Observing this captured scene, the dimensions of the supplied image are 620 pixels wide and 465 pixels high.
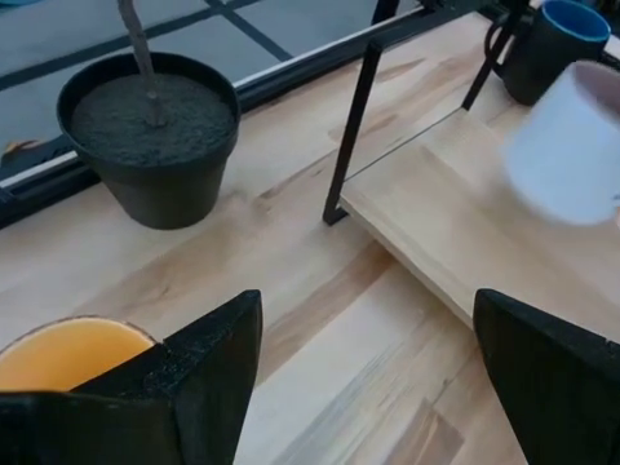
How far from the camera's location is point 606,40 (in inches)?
17.98

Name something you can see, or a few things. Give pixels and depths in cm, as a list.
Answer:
- orange mug (57, 355): 21.7 cm

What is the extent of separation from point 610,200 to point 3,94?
1.960 meters

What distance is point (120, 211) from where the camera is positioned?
363 mm

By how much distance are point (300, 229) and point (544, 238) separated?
219 millimetres

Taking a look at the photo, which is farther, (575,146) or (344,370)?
(344,370)

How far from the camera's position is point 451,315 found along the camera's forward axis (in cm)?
35.2

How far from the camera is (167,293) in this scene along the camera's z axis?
13.10 inches

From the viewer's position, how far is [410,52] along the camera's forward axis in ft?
1.890

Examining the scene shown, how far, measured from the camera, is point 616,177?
0.882 ft

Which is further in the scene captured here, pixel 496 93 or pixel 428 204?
pixel 496 93

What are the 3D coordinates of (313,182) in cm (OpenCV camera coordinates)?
(0.4, -4.9, 41.3)

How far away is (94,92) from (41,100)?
1.606 meters

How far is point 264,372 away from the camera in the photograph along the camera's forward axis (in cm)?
31.0

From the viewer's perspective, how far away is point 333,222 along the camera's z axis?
1.272 ft

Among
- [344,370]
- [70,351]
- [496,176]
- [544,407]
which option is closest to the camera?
[544,407]

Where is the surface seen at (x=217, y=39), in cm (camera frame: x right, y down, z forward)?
(-42.0, -88.4, 194.1)

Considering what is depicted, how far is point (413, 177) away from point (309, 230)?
106 mm
